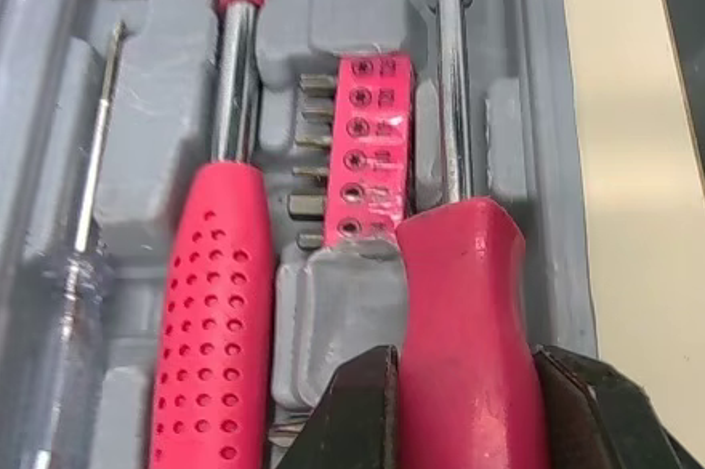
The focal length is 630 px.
How much is the width of the pink bit holder? Measure in millimeters. Just the number.
17

Looking at this photo, what's the depth of the pink bit holder? Measure in millimeters. Just the number.
130

